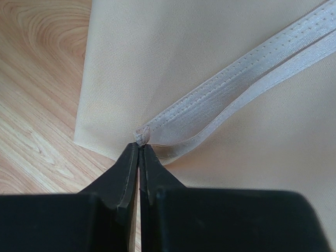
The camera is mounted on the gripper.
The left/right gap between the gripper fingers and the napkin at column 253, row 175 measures 6.8 centimeters right.
